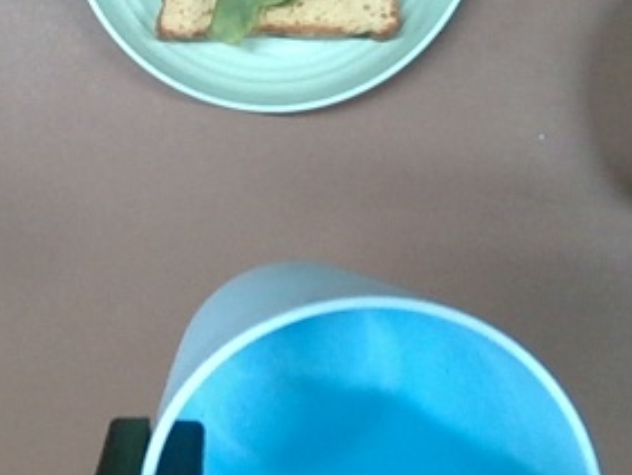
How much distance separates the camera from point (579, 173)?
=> That's 44.9 centimeters.
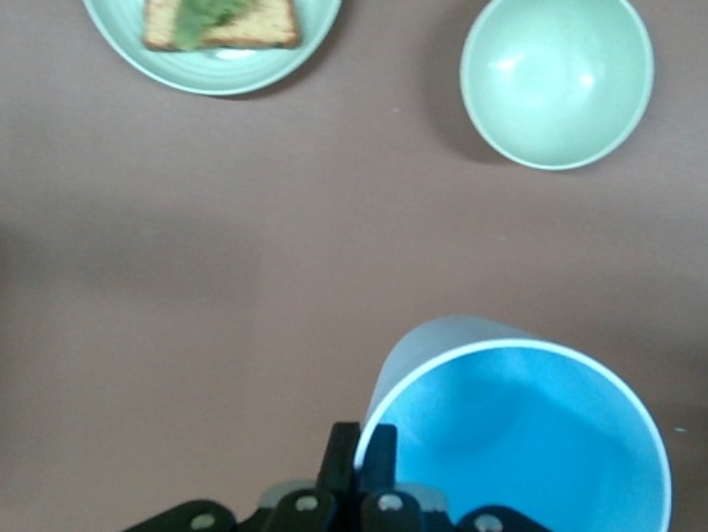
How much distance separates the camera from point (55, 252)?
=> That's 51.5 centimeters.
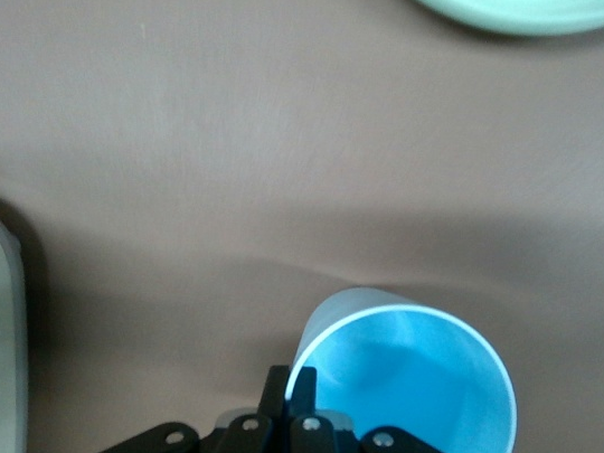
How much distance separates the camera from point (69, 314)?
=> That's 24.6 centimeters.
